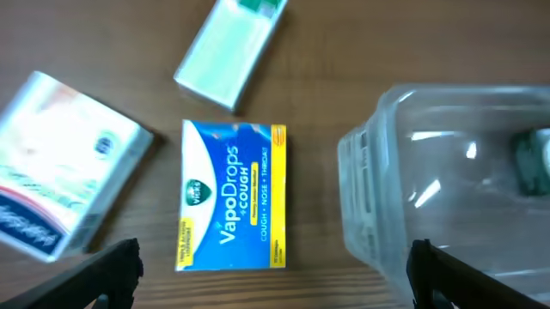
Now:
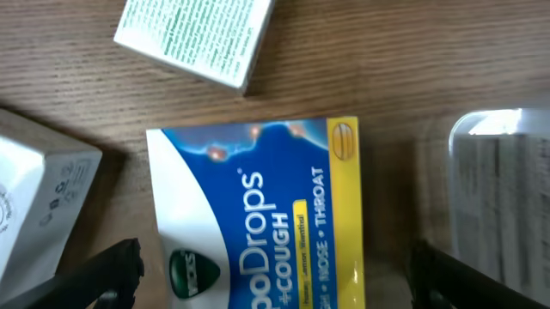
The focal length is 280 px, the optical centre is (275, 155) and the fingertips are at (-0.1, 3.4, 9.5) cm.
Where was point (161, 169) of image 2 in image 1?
[189, 139]
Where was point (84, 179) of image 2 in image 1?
[143, 146]
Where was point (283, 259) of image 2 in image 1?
[244, 191]
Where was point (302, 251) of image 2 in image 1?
[254, 187]
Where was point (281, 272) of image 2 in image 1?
[242, 197]
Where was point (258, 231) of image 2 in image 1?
[232, 175]
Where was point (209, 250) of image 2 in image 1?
[207, 181]
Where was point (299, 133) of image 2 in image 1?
[257, 130]
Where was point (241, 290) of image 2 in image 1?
[221, 204]
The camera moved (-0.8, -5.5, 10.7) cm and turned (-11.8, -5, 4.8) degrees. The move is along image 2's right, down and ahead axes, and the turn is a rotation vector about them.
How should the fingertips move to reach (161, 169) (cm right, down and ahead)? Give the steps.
Same point in image 1: (189, 139)
Lens distortion: small
Without the rotation = (189, 139) rotated by (11.8, 5, -4.8) degrees = (209, 87)
Disparity in y = 87 - 169 = -82 px
Pixels from centre = 87 - 155 = -68 px
Depth = (focal length · move down - pixels from centre · move ahead) / disparity = (280 · (-5.5) - (-68) · 10.7) / (-82) = (-1540 - (-727.6)) / (-82) = -812.4 / (-82) = 9.9 cm
Right of the camera = (x - centre x) · depth / focal length = (161 - 275) · 9.9 / 280 = -4.0 cm
Down from the camera = (y - centre y) · depth / focal length = (169 - 155) · 9.9 / 280 = 0.5 cm
From the fingertips = (right, down, depth) - fingertips = (-4.0, 0.5, 9.9) - (-0.1, 3.4, 9.5) = (-3.9, -2.9, 0.4) cm
Between the fingers? no
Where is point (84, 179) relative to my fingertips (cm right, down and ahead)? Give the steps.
Same point in image 1: (143, 146)
Lens distortion: small
Without the rotation = (143, 146) rotated by (11.8, 5, -4.8) degrees = (166, 99)
Disparity in x = 166 - 84 = 82 px
Pixels from centre = 166 - 275 = -109 px
Depth = (focal length · move right - pixels from centre · move ahead) / disparity = (280 · (-0.8) - (-109) · 10.7) / 82 = (-224 - (-1166.3)) / 82 = 942.3 / 82 = 11.5 cm
Right of the camera = (x - centre x) · depth / focal length = (84 - 275) · 11.5 / 280 = -7.8 cm
Down from the camera = (y - centre y) · depth / focal length = (179 - 155) · 11.5 / 280 = 1.0 cm
From the fingertips = (right, down, depth) - fingertips = (-7.8, 1.0, 11.5) - (-0.1, 3.4, 9.5) = (-7.7, -2.4, 2.0) cm
Between the fingers? no
